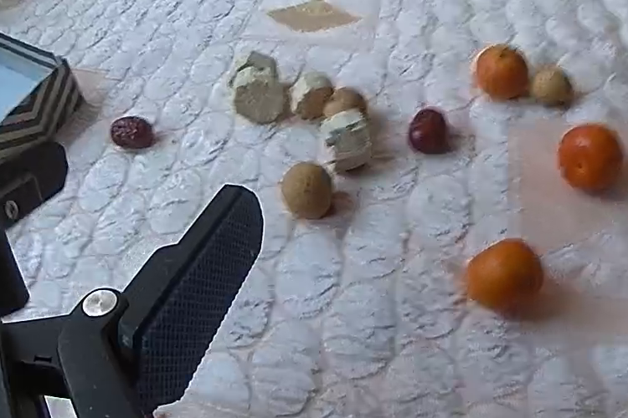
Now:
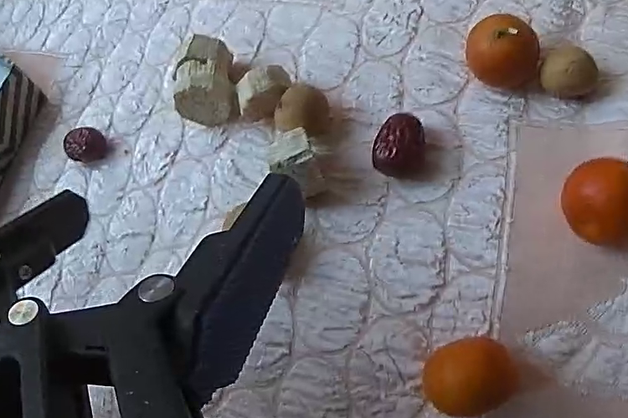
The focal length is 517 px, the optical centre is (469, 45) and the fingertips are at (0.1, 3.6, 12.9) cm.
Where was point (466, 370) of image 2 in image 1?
[506, 259]
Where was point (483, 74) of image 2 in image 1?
[488, 88]
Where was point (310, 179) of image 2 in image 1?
[357, 149]
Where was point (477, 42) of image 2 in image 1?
[485, 61]
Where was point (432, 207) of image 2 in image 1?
[456, 174]
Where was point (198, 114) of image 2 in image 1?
[252, 109]
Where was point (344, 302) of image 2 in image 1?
[387, 239]
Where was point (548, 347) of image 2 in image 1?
[562, 264]
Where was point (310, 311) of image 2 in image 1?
[357, 249]
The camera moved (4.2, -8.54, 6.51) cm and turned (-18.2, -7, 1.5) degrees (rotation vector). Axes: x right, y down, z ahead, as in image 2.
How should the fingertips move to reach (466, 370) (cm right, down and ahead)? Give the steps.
In image 1: (506, 259)
Lens distortion: too large to triangulate
Depth by eye ≈ 14.0 cm
Right of the camera ≈ -0.1 cm
Down from the camera ≈ 10.3 cm
From the fingertips = (right, down, depth) − fingertips = (-0.1, 10.3, 14.0) − (0.1, 3.6, 12.9) = (-0.2, 6.7, 1.1) cm
Between the fingers? no
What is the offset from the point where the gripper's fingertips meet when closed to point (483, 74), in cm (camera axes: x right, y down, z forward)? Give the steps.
In image 1: (488, 88)
Lens distortion: small
Without the rotation = (488, 88) rotated by (18.2, 7, -1.5) degrees = (553, -81)
Disparity in y = -81 − 74 = -155 px
Pixels from centre = -81 − 45 = -126 px
Depth = (focal length × move down − pixels from centre × move ahead) / disparity = (517 × (-8.54) − (-126) × 6.51) / (-155) = (-4415.18 − (-820.26)) / (-155) = -3594.92 / (-155) = 23.2 cm
Right of the camera = (x − centre x) × depth / focal length = (483 − 469) × 23.2 / 517 = 0.6 cm
Down from the camera = (y − centre y) × depth / focal length = (74 − 45) × 23.2 / 517 = 1.3 cm
From the fingertips = (right, down, depth) − fingertips = (0.6, 1.3, 23.2) − (0.1, 3.6, 12.9) = (0.5, -2.3, 10.3) cm
Between the fingers? no
